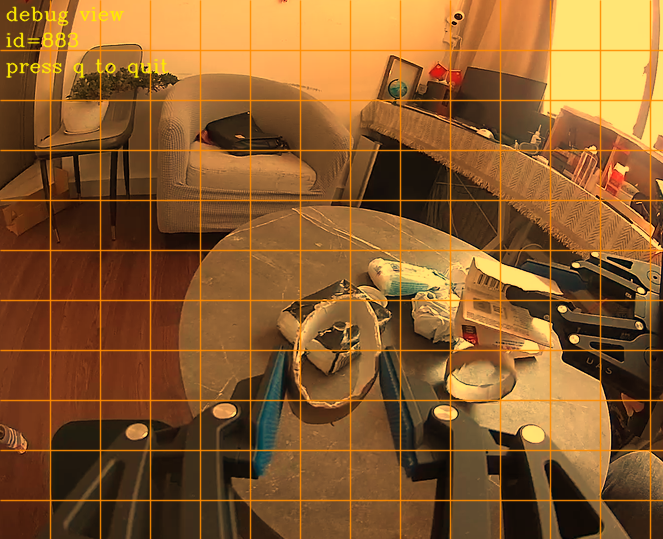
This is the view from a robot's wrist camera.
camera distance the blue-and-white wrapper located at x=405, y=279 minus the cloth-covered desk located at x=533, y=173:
-20.8 in.
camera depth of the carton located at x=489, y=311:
7.6 in.
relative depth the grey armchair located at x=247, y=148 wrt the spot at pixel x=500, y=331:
35.4 in.
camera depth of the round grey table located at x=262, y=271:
10.8 in.
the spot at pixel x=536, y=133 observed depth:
38.7 in.
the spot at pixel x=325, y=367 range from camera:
7.6 in.
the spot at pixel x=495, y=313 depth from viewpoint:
7.6 in.
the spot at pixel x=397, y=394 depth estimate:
3.5 in.
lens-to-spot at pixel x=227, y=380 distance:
6.8 in.
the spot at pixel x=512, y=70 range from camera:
45.7 in.
